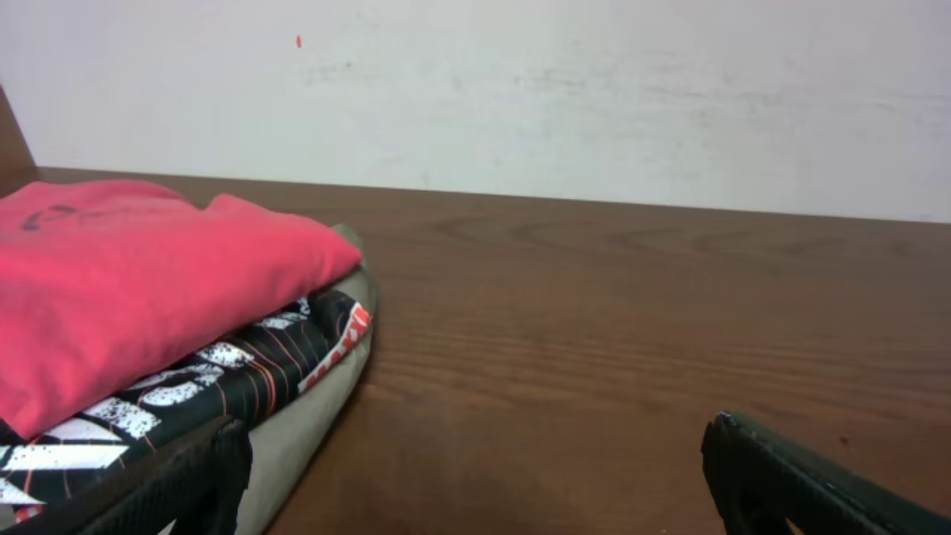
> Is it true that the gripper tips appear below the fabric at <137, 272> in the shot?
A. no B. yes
B
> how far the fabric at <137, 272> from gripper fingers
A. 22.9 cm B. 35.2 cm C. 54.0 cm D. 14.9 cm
A
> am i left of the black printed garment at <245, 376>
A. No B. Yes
A
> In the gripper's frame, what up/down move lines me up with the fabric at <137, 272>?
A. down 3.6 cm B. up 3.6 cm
A
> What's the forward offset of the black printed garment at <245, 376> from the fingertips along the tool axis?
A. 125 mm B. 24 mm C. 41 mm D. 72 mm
A
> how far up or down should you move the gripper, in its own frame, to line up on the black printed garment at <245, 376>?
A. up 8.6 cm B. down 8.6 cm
B
